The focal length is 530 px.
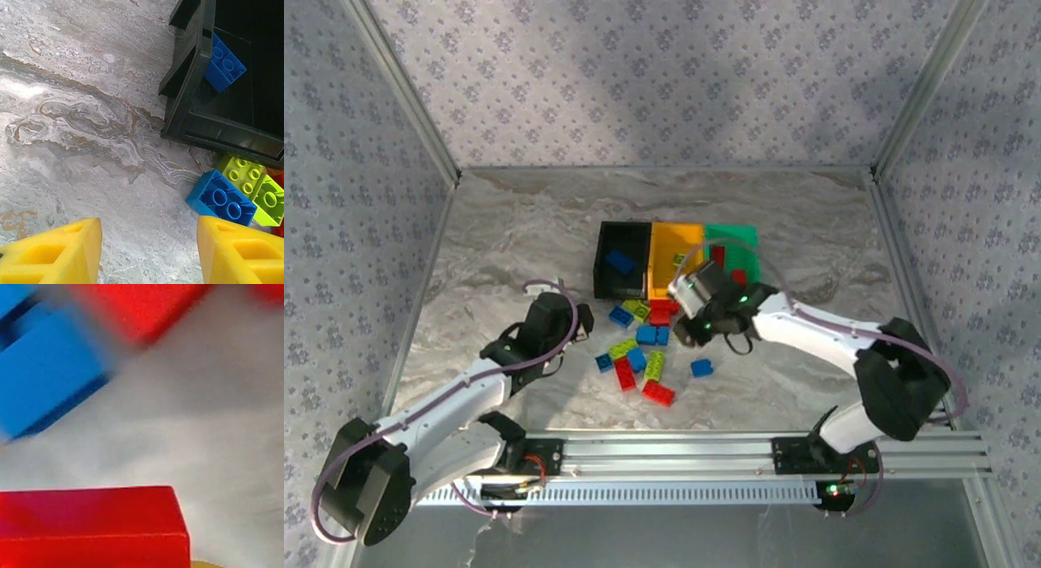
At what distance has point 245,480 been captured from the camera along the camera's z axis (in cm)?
16.0

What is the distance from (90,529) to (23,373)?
2.48 inches

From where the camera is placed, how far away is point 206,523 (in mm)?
161

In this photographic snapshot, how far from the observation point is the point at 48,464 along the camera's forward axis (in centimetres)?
16.1

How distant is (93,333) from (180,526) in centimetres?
9.3

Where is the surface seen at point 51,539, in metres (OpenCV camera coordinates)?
(-0.013, 0.016, 0.074)

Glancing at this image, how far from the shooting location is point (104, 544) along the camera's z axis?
75 mm

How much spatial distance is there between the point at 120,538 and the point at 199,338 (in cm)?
9.6

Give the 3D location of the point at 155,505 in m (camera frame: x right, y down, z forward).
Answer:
(0.002, 0.012, 0.086)

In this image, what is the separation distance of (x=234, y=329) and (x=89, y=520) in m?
0.10

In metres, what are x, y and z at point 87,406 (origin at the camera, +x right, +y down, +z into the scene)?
(-0.017, -0.006, 0.160)

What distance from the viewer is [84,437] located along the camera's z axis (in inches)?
6.33

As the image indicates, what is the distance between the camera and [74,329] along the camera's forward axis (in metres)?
0.13

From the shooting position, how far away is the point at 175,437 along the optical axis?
0.525ft

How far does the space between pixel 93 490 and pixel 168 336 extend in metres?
0.08

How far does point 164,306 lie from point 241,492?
0.06m

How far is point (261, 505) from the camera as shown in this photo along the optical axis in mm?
160

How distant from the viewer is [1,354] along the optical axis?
0.13m
